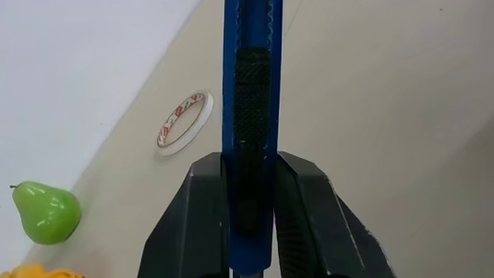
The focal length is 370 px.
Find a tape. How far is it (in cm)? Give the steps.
Pixel: (202, 97)
Edge pixels: (161, 154), (207, 92)
Span in pixels = sqrt((207 - 161)**2 + (154 - 92)**2) = 77 px
True span ~ 9.3 cm
Depth = focal length * true span / span in pixels = 370 * 9.3 / 77 = 44.7 cm
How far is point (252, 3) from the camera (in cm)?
8.5
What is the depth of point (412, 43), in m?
0.26
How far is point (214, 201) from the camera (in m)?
0.07
